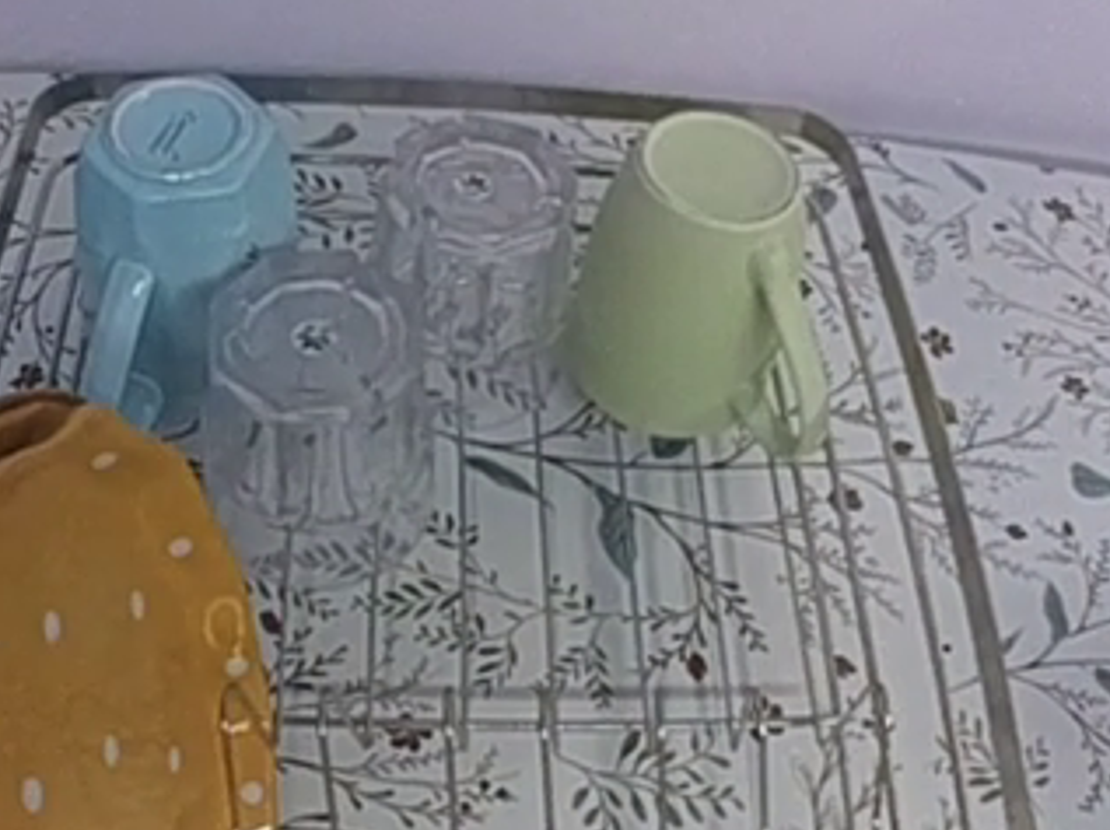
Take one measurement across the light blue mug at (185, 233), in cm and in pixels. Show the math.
Physical span ≈ 11.4 cm
Edge pixels: (185, 78), (185, 418)
Apparent span = 418 - 78 = 340 px
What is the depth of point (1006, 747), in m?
0.40
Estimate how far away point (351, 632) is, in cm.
42.0
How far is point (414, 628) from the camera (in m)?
0.42
